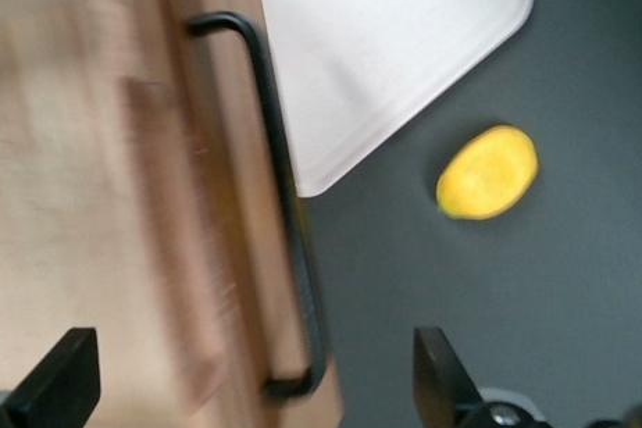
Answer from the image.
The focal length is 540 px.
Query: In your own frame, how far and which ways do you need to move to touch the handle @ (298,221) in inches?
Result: right: 0.6 inches, up: 0.8 inches, forward: 2.1 inches
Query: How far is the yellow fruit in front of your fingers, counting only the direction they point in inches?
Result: around 10.5 inches
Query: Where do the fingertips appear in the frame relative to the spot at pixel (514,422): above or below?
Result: above
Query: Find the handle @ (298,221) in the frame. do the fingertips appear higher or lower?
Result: lower
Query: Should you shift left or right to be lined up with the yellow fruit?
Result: right
